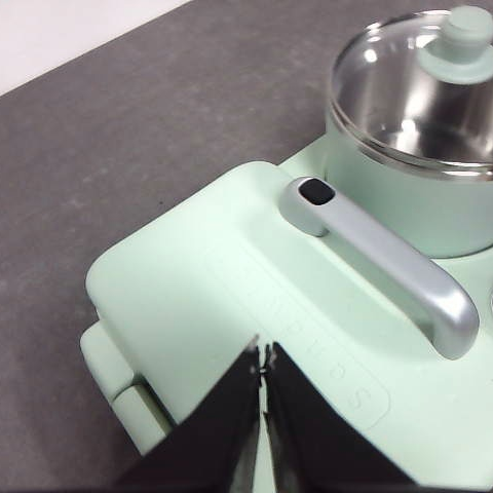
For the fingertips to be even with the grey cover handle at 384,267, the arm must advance 13 centimeters.
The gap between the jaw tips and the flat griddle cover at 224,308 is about 17 centimeters.
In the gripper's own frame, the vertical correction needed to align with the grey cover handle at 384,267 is 3 centimeters down.
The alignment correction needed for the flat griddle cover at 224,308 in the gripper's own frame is 3 centimeters to the left and 7 centimeters down.
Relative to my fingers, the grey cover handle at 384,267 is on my right.
